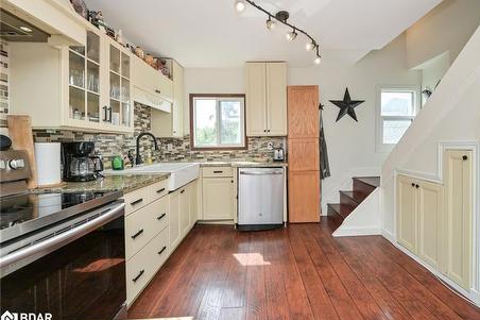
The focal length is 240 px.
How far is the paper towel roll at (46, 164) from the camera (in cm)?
155.6
